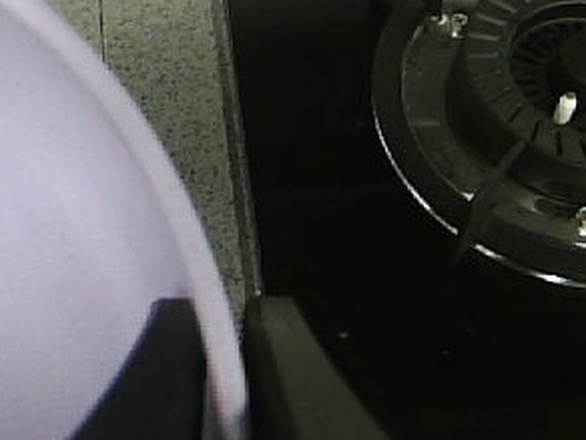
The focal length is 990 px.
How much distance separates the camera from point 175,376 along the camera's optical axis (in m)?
0.097

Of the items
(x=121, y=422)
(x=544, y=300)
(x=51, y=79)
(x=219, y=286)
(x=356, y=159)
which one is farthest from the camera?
(x=356, y=159)

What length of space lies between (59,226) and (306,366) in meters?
0.059

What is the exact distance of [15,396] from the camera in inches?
5.87

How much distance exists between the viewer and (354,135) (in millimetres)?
423

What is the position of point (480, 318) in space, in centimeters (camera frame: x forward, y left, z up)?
(38.8, -7.0, -3.7)

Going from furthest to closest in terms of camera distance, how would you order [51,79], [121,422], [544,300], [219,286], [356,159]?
[356,159] > [544,300] > [51,79] > [219,286] > [121,422]

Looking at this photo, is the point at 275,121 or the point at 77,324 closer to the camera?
the point at 77,324

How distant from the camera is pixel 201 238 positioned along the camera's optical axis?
0.398 feet

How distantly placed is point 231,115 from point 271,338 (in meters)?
0.325

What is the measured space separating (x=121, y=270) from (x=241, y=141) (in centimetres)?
27.9

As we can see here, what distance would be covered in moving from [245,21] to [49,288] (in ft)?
1.047

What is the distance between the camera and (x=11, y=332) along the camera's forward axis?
150 mm

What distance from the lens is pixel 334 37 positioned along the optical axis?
449 mm

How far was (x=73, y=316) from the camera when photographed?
0.479ft

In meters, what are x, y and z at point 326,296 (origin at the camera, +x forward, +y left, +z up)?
(0.387, -0.013, -0.029)

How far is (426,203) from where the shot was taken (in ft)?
1.335

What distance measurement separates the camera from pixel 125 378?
97 millimetres

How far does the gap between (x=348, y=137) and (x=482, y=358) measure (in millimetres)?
106

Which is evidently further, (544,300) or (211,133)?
(211,133)

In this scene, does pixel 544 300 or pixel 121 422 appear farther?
pixel 544 300

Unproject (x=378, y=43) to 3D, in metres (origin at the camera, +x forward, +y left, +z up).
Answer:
(0.443, -0.038, 0.079)

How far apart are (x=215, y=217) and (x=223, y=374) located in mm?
294
